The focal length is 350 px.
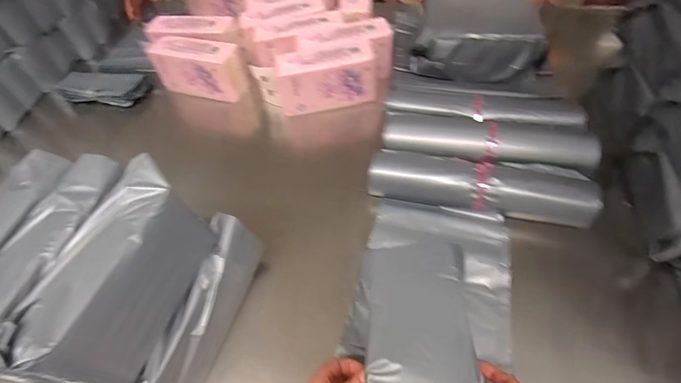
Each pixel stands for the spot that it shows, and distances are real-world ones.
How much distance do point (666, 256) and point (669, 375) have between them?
0.193 metres

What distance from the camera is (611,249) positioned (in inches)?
29.11

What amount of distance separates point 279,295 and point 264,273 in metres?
0.053

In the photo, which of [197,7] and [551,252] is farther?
[197,7]

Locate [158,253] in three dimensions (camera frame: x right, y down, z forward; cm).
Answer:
(-23.3, 7.9, 43.6)

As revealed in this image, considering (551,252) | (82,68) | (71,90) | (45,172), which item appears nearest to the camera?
(45,172)

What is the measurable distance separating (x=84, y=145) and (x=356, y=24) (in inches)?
36.55

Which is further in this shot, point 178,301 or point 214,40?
point 214,40

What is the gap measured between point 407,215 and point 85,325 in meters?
0.522

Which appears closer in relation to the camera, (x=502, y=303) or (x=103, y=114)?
(x=502, y=303)

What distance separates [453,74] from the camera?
90.4 cm

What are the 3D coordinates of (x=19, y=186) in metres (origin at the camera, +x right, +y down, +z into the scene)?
(-0.452, -0.007, 0.474)

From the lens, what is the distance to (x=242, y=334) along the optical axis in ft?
1.966

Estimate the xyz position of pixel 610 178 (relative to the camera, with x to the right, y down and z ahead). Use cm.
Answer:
(57.1, -2.7, 75.5)

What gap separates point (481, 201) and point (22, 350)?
67.3 cm

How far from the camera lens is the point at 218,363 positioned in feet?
1.842

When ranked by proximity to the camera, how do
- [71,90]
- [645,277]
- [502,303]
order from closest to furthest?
1. [502,303]
2. [645,277]
3. [71,90]

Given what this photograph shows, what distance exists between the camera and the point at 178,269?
476mm

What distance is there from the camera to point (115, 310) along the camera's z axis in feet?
1.247

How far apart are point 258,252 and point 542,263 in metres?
0.762

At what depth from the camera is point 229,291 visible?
550 millimetres

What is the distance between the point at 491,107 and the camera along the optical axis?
31.17 inches

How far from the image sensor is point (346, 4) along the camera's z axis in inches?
40.62
